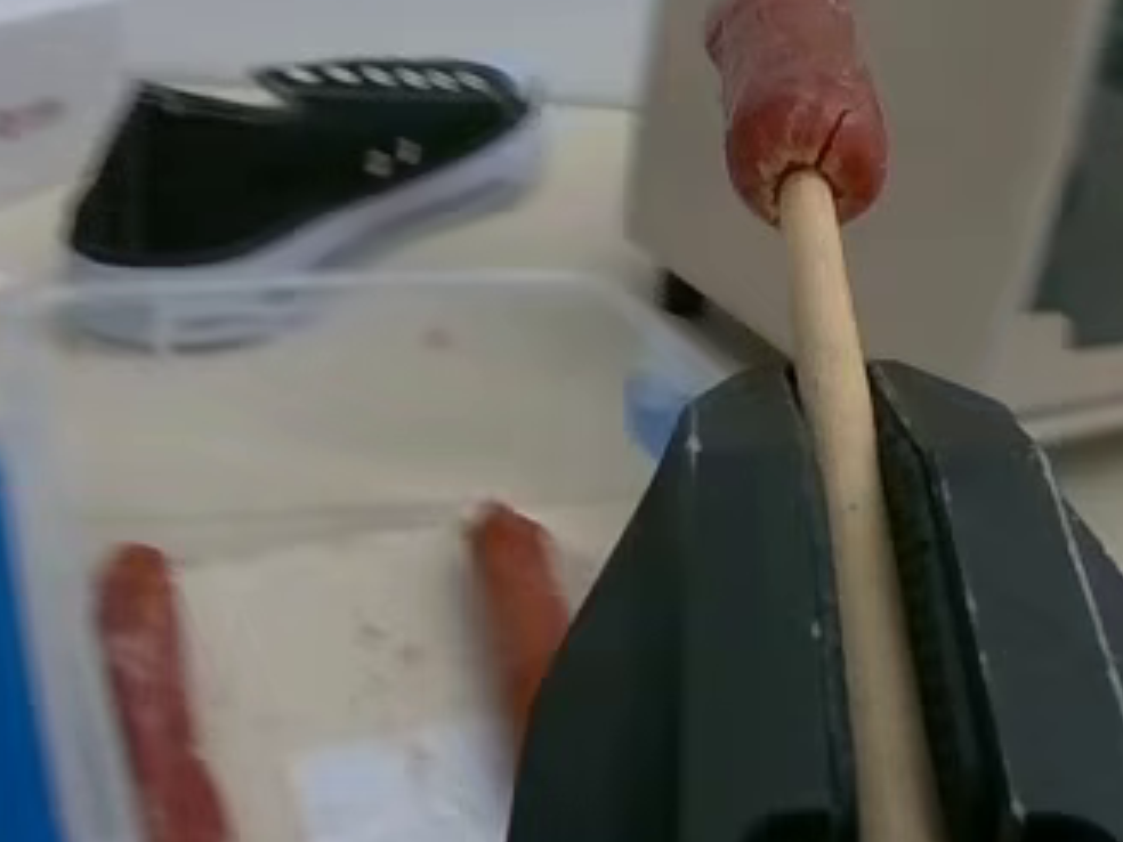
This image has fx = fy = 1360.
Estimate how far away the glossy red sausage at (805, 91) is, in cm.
13.2
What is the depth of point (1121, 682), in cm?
6.5
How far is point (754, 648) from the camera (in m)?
0.065
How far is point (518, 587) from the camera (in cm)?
29.5
